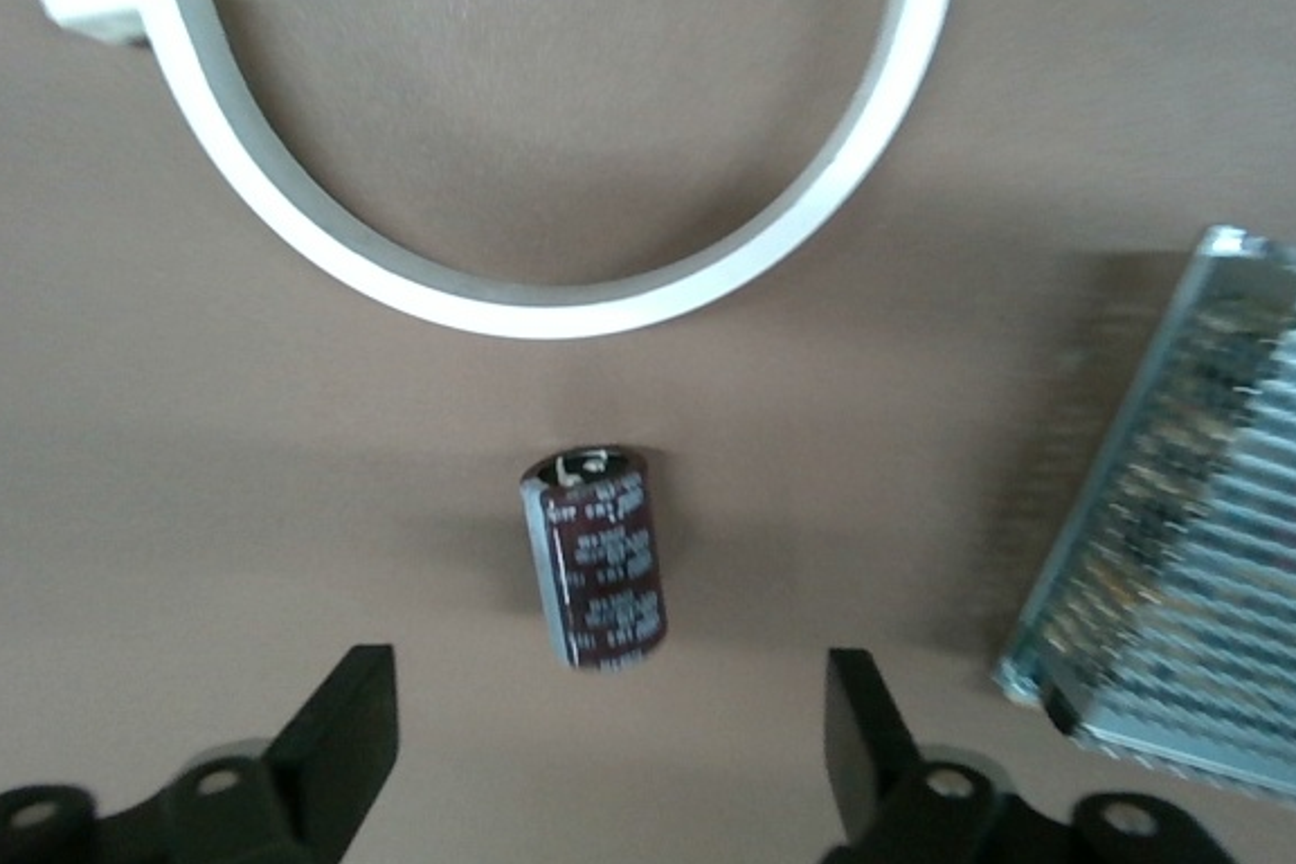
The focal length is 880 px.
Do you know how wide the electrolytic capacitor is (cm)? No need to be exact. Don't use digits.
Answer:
Three centimetres
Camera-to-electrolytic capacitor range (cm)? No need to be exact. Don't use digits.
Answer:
Twenty centimetres
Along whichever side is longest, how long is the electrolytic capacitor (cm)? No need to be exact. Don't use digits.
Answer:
Five centimetres
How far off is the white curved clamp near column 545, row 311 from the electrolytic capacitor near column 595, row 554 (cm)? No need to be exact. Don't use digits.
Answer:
Six centimetres
